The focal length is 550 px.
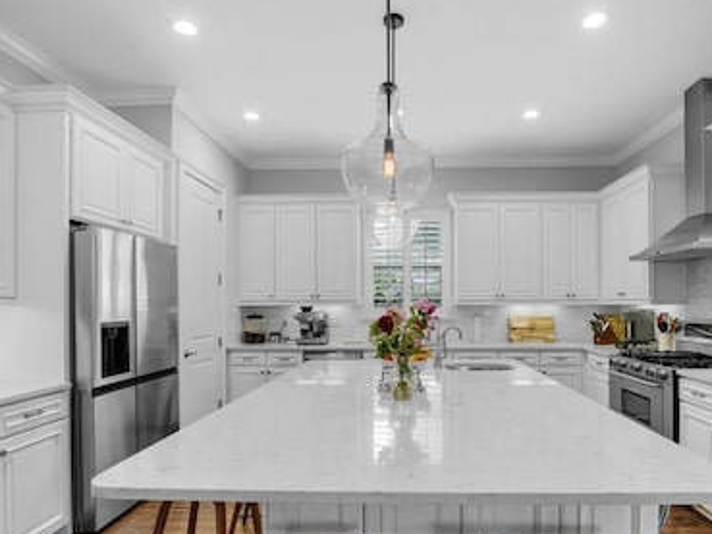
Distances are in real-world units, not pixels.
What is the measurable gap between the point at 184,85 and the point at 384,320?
2731mm

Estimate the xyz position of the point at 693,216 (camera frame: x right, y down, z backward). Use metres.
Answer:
(2.43, -0.35, -3.92)

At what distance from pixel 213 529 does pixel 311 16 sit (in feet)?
9.59

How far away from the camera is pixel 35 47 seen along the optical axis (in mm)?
3630

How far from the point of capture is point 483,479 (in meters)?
1.20

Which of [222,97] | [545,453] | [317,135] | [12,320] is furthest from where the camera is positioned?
[317,135]

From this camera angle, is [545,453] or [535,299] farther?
[535,299]

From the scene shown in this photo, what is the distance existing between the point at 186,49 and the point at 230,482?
10.2 ft

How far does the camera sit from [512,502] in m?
1.11

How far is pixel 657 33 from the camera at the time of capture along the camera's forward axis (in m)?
3.28

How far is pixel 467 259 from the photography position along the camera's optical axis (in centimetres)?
559

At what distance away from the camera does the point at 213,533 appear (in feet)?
10.1

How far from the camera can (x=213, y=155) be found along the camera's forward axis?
17.1ft

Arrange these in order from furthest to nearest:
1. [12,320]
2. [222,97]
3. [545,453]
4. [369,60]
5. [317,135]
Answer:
[317,135] → [222,97] → [369,60] → [12,320] → [545,453]

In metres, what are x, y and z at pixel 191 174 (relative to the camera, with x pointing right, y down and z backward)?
(-1.31, -0.72, -4.63)

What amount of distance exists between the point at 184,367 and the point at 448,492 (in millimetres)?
3519

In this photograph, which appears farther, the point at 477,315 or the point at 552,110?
the point at 477,315

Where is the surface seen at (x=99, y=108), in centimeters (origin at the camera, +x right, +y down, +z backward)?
(-149, -91, -343)

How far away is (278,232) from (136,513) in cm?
313

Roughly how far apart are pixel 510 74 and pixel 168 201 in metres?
2.62

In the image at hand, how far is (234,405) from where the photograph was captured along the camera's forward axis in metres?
2.15

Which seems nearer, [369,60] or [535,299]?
[369,60]

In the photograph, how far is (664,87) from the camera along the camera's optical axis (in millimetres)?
4061
